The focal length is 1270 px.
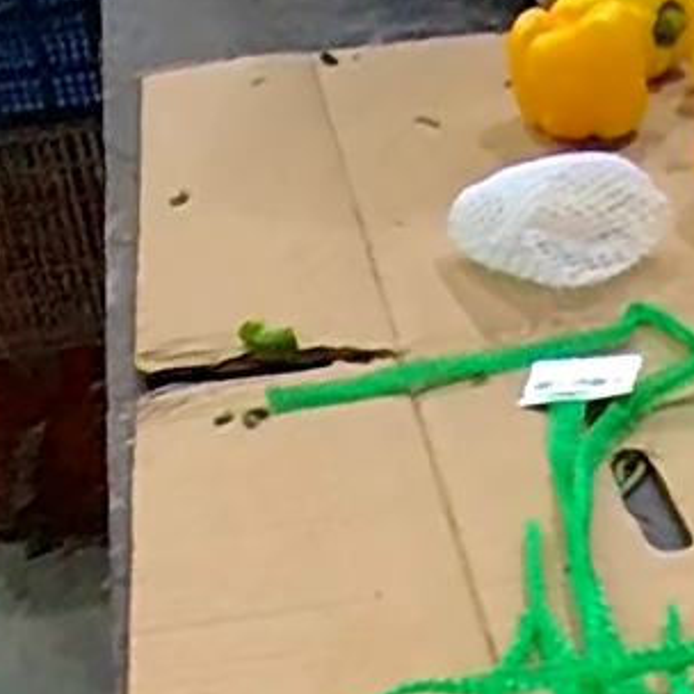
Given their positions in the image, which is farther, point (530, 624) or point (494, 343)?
point (494, 343)

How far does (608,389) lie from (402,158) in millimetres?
303

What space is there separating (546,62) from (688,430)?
13.44 inches

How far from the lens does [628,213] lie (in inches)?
30.45

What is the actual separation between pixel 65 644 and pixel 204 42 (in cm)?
107.4

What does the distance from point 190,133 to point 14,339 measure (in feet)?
3.339

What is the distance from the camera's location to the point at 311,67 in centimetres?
100.7

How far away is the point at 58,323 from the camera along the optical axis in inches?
72.32

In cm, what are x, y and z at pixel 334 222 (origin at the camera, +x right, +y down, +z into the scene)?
(-0.8, -8.0, 81.5)

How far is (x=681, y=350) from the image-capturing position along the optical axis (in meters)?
0.675

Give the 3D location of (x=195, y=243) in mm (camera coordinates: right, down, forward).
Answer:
(-97, -66, 809)

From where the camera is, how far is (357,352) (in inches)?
27.44

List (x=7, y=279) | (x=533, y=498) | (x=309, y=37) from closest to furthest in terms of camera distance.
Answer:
1. (x=533, y=498)
2. (x=309, y=37)
3. (x=7, y=279)

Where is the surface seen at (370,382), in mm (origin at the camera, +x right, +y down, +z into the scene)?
(13, 19, 677)

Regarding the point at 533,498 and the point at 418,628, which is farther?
the point at 533,498

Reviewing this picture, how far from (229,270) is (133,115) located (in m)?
0.262

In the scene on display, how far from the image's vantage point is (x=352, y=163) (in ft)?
2.901

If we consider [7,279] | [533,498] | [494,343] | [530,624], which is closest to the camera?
[530,624]

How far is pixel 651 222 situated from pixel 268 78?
14.20 inches

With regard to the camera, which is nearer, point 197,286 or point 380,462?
point 380,462

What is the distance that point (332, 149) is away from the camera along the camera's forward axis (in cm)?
89.7

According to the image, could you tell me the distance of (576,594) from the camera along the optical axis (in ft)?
1.733

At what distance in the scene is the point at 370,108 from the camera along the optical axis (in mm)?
949
